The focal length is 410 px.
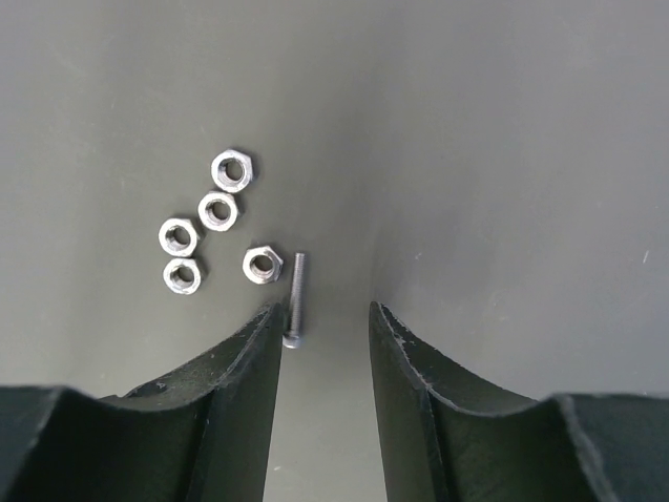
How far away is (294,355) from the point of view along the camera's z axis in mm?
158

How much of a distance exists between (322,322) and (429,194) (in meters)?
0.060

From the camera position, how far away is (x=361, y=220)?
143mm

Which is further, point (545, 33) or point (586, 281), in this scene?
point (586, 281)

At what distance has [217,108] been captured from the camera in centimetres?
13.5

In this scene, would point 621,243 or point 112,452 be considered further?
point 621,243

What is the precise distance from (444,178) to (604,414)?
113mm

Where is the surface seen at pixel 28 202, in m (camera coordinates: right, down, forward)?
(-0.109, -0.017, 0.146)

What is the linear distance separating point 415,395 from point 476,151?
0.092 meters

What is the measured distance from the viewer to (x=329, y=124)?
0.135 meters

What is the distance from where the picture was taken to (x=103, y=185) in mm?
143

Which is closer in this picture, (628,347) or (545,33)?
(545,33)

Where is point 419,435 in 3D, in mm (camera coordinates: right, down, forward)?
(14, 30, 66)

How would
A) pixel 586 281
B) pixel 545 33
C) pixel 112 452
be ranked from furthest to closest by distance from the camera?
pixel 586 281, pixel 545 33, pixel 112 452

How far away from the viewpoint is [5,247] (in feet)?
0.494

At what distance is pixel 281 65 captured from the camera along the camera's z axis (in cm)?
13.1

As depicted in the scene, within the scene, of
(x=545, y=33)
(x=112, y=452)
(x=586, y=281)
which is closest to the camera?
(x=112, y=452)

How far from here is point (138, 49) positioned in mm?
131

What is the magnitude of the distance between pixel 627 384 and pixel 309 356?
0.123 meters

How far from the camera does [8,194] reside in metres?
0.145

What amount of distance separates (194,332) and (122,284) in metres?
0.032

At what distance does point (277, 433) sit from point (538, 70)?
0.162 meters

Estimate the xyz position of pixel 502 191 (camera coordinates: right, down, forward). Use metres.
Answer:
(0.057, -0.020, 0.138)
